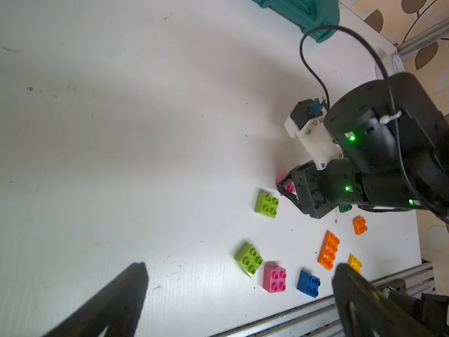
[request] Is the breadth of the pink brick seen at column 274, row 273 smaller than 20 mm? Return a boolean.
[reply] false
